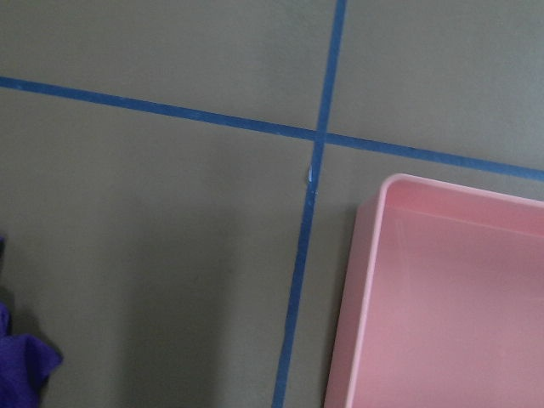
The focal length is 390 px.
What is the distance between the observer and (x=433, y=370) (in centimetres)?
36.0

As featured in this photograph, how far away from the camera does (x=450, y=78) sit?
0.382 m

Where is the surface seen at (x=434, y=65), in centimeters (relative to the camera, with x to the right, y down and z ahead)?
(15.8, -13.4, 38.3)

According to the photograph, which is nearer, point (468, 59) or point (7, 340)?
point (7, 340)

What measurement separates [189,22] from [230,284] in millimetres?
254

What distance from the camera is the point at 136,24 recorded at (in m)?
0.379

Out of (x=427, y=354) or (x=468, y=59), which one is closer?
(x=427, y=354)

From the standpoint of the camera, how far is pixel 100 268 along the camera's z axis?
363mm

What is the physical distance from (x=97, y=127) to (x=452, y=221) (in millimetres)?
345

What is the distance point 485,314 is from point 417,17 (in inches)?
11.48

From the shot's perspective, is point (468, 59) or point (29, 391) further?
point (468, 59)

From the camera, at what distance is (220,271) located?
365 mm

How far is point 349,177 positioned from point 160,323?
0.730 ft

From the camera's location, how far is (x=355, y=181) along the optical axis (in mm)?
373

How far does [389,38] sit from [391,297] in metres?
0.249

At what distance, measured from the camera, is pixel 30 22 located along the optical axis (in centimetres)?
37.7

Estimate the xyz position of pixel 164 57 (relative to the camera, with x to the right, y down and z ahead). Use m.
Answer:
(-0.104, -0.140, 0.377)

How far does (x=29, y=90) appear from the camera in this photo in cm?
37.2

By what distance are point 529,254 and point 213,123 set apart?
0.322 metres

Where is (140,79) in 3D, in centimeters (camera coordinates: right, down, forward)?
(-12.6, -11.8, 37.5)

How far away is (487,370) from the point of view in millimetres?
361
